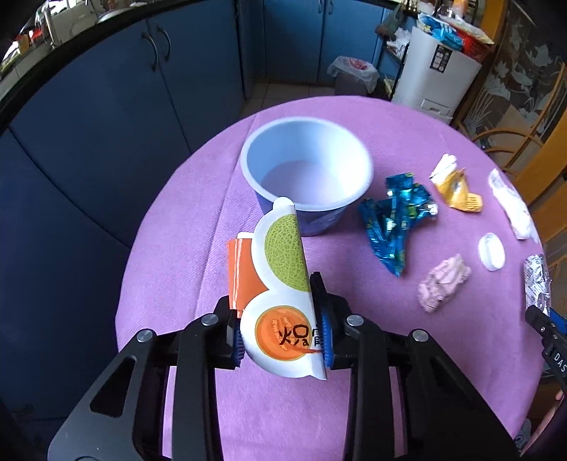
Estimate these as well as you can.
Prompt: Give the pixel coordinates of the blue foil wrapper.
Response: (x=393, y=216)

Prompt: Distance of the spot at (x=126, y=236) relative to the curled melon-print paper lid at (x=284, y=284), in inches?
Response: 16.0 in

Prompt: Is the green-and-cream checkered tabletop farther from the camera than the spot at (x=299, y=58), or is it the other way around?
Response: I'd need a view that shows the green-and-cream checkered tabletop, and this one doesn't.

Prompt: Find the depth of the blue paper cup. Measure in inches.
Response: 6.7 in

